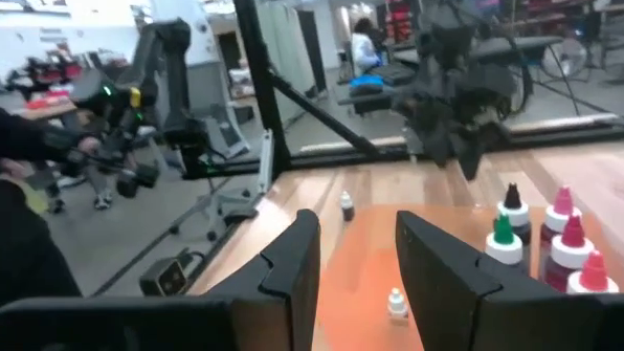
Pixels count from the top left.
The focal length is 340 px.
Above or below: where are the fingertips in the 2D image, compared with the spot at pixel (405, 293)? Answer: Above.
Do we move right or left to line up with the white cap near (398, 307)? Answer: Right.
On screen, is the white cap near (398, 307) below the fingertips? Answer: Yes.
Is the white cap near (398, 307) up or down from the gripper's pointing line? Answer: Down.
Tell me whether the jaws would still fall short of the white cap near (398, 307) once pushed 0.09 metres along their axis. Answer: Yes.
